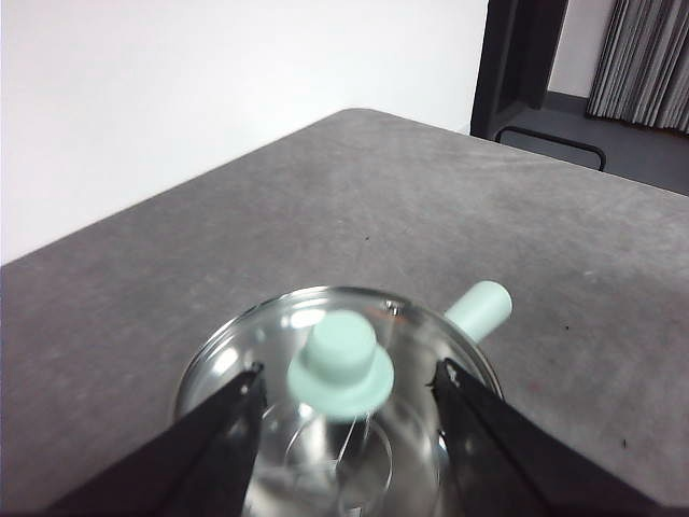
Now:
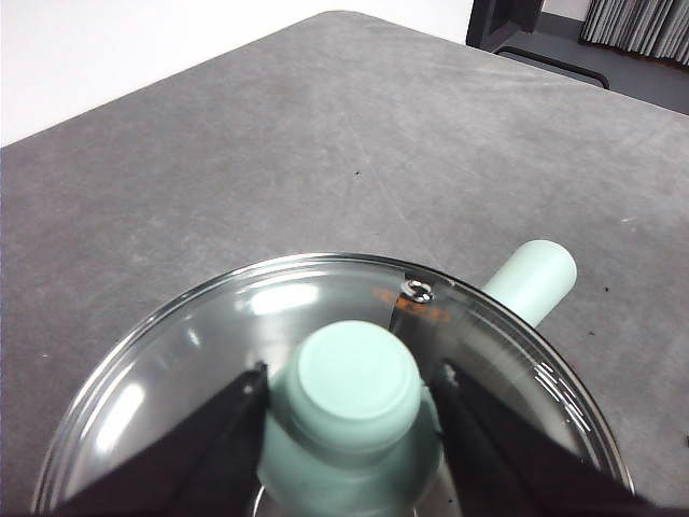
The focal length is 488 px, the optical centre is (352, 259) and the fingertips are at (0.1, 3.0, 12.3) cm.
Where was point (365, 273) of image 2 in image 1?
[358, 299]
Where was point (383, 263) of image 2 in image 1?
[370, 292]
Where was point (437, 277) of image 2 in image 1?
[403, 299]
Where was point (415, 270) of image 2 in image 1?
[390, 296]
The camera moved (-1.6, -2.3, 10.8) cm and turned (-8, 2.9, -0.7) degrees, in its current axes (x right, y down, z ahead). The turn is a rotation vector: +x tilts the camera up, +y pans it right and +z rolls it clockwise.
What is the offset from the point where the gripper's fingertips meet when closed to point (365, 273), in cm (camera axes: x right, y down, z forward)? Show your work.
Same point in image 1: (358, 299)
Lens distortion: small
With the camera's turn undone = (358, 299) rotated by (8, -2.9, 0.7) degrees = (333, 231)
Parallax in y = 231 - 273 = -42 px
Pixels from centre = 231 - 259 = -28 px
Depth = (focal length × move down - pixels from centre × move ahead) / parallax = (488 × (-2.3) - (-28) × 10.8) / (-42) = (-1122.4 - (-302.4)) / (-42) = -820 / (-42) = 19.5 cm
Right of the camera = (x - centre x) × depth / focal length = (365 - 352) × 19.5 / 488 = 0.5 cm
Down from the camera = (y - centre y) × depth / focal length = (273 - 259) × 19.5 / 488 = 0.6 cm
From the fingertips = (right, down, depth) - fingertips = (0.5, 0.6, 19.5) - (0.1, 3.0, 12.3) = (0.4, -2.4, 7.2) cm
Between the fingers? no
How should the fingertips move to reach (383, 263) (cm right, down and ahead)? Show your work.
Same point in image 1: (370, 292)
Lens distortion: small
With the camera's turn undone = (370, 292) rotated by (8, -2.9, 0.7) degrees = (345, 224)
Parallax in y = 224 - 263 = -39 px
Pixels from centre = 224 - 259 = -35 px
Depth = (focal length × move down - pixels from centre × move ahead) / parallax = (488 × (-2.3) - (-35) × 10.8) / (-39) = (-1122.4 - (-378)) / (-39) = -744.4 / (-39) = 19.1 cm
Right of the camera = (x - centre x) × depth / focal length = (383 - 352) × 19.1 / 488 = 1.2 cm
Down from the camera = (y - centre y) × depth / focal length = (263 - 259) × 19.1 / 488 = 0.2 cm
From the fingertips = (right, down, depth) - fingertips = (1.2, 0.2, 19.1) - (0.1, 3.0, 12.3) = (1.1, -2.8, 6.8) cm
Between the fingers? no
